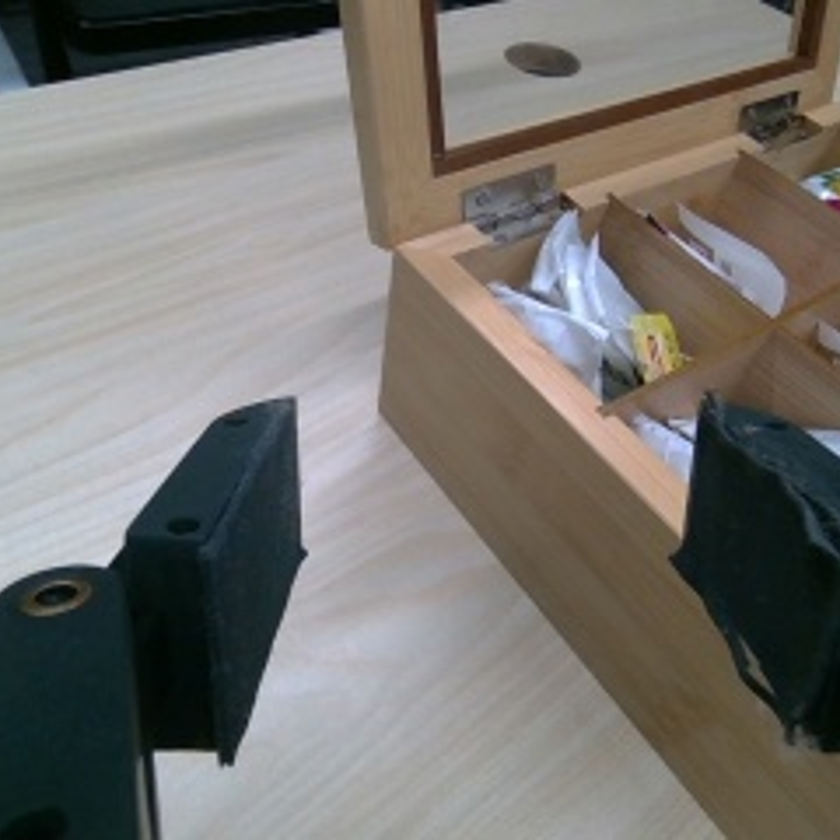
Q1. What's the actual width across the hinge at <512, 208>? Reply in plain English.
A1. Measured across, the hinge at <512, 208> comes to 18 millimetres.

